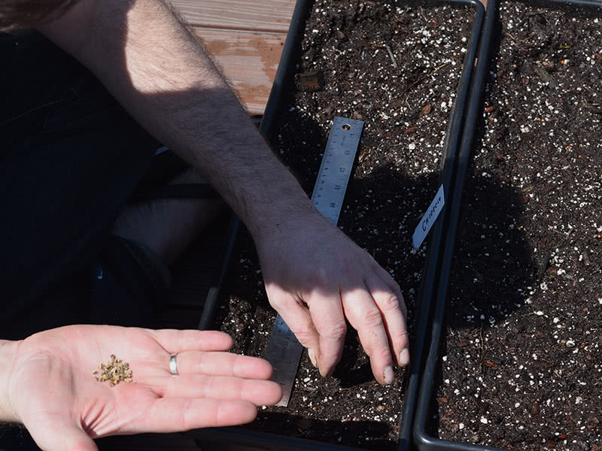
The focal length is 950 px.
Measured from the camera, the farther of the metal ruler and the pile of seeds is the metal ruler.
The actual length of the metal ruler is close to 304mm.
A grasp on the metal ruler requires a jaw opening of about 31mm.
